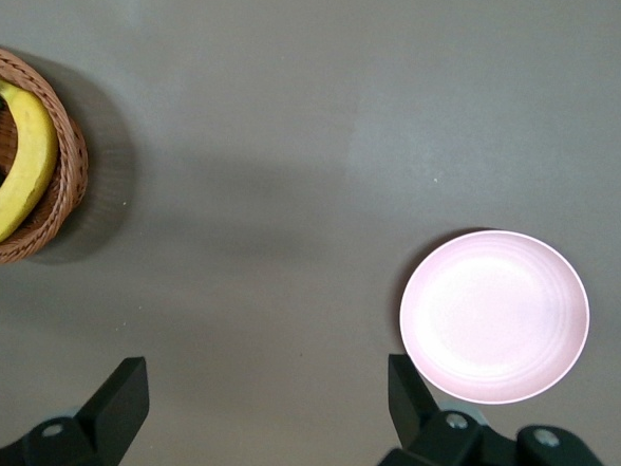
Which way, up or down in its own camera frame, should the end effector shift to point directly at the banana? up
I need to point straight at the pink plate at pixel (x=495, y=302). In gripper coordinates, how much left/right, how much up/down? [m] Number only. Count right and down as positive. [0.241, 0.074]
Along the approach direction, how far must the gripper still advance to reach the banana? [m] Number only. 0.312
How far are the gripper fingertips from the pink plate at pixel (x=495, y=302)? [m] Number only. 0.382
